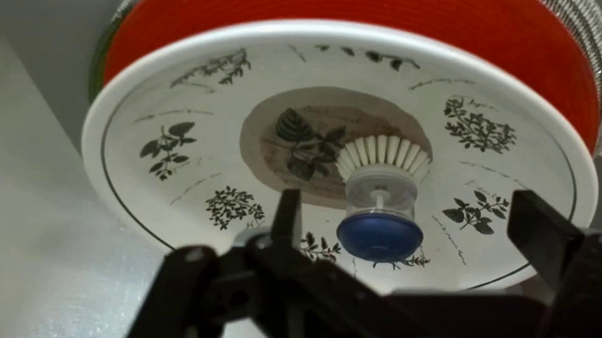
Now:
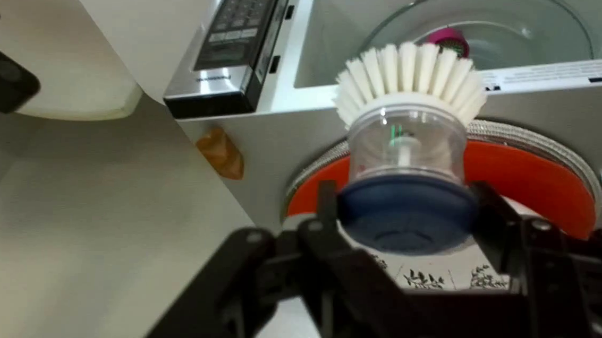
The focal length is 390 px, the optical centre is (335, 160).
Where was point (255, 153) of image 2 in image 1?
out of view
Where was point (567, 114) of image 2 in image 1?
out of view
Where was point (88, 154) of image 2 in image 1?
out of view
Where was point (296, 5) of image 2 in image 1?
out of view
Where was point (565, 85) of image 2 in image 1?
out of view
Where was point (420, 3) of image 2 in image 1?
out of view
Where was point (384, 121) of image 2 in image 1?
moved
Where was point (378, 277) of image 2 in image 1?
on the gripper
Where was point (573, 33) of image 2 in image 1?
out of view
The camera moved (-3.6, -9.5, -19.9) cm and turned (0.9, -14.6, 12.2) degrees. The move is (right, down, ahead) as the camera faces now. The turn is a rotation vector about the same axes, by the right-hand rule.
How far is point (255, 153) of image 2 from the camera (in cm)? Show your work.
Same point in image 1: out of view, so can't triangulate
Depth: about 44.2 cm
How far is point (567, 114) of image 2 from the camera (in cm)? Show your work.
Same point in image 1: out of view, so can't triangulate
Depth: about 35.5 cm
